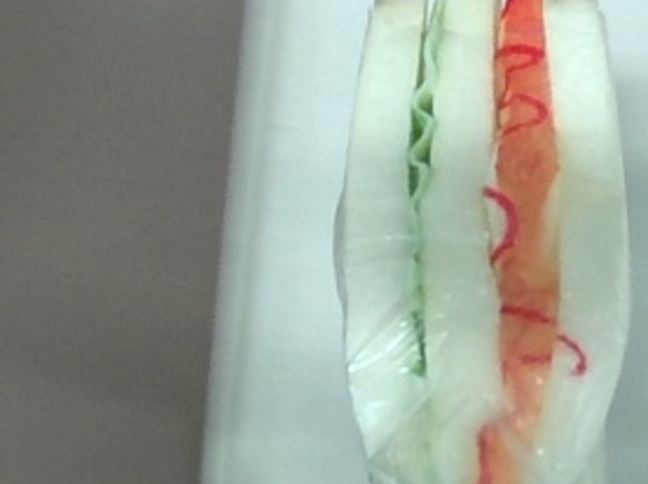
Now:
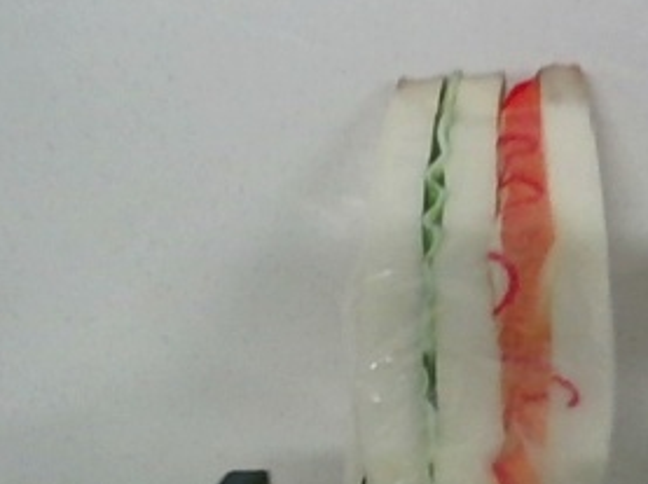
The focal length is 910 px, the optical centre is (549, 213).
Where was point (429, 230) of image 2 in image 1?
moved
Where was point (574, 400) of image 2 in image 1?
moved
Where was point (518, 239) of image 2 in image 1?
moved
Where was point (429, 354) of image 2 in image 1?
moved
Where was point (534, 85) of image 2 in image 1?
moved
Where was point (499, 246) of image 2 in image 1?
moved
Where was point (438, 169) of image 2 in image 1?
moved
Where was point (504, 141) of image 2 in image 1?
moved
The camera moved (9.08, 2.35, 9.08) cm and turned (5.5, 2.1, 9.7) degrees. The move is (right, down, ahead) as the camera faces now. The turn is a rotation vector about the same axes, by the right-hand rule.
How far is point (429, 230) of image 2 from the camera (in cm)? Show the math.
Match in image 1: it moved, so can't triangulate
Depth by eye ≈ 18.4 cm
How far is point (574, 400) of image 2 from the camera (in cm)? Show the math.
Match in image 1: it moved, so can't triangulate
Depth by eye ≈ 17.1 cm
